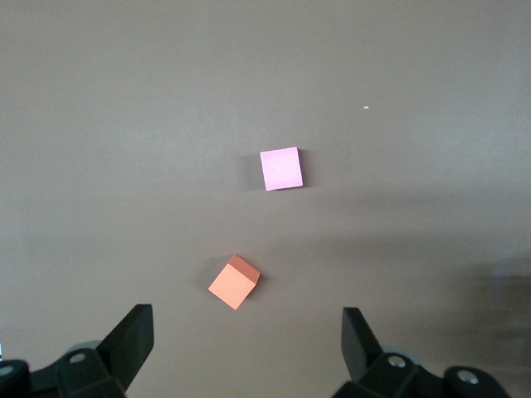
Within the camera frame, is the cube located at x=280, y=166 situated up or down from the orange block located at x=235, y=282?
Up.
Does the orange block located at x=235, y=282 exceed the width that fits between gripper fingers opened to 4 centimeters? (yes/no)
Yes.
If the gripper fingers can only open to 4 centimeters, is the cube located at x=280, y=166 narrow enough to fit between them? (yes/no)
No.
